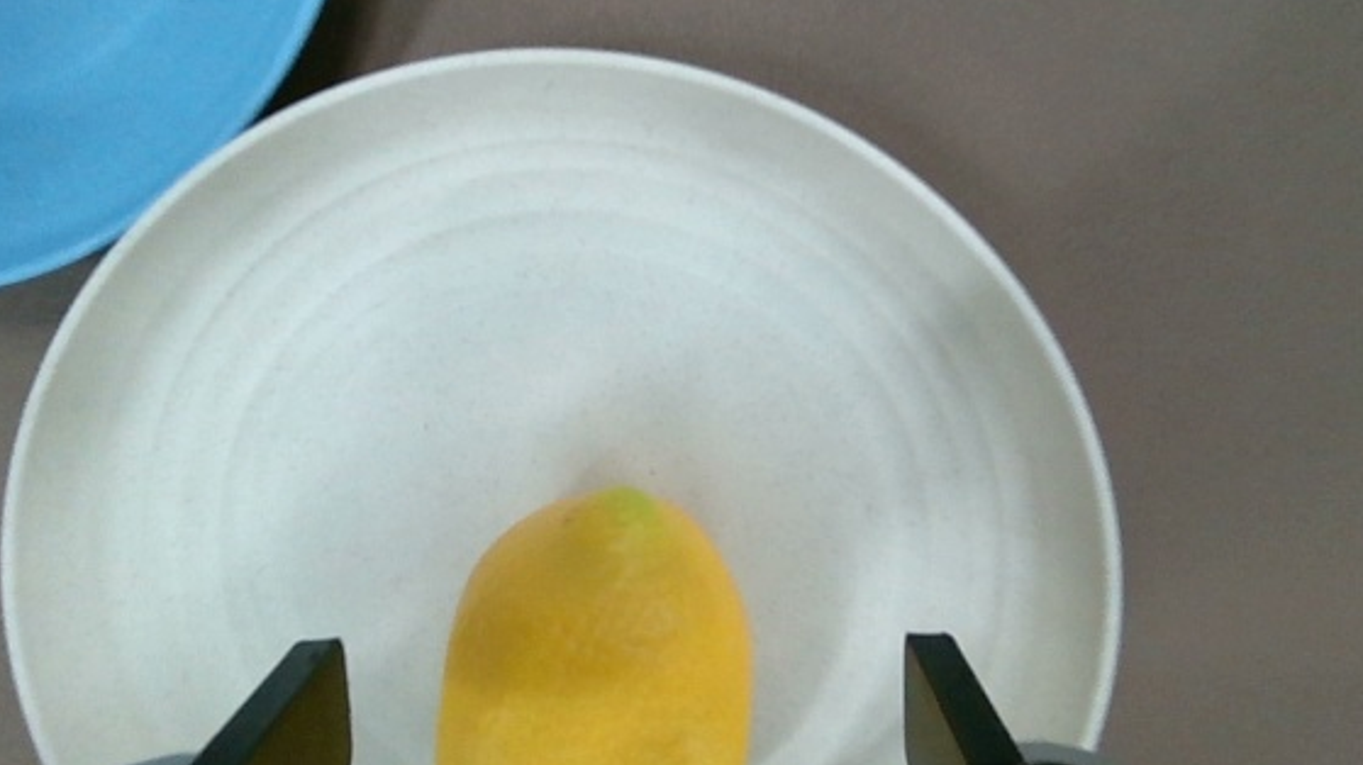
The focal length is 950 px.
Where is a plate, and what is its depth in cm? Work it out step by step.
Location: (559, 257)
Edges: (10, 468), (1105, 468)
Size in the image = 1105 − 10 = 1095 px
Real size ≈ 21.3 cm
Distance = focal length × real size ÷ size in the image = 950 × 21.3 ÷ 1095 = 18.5 cm
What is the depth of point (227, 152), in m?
0.172
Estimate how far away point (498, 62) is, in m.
0.174
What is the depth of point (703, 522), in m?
0.211
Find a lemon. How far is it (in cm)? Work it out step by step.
Location: (598, 695)
Edges: (442, 688), (749, 688)
Size in the image = 749 − 442 = 307 px
Real size ≈ 5.9 cm
Distance = focal length × real size ÷ size in the image = 950 × 5.9 ÷ 307 = 18.3 cm
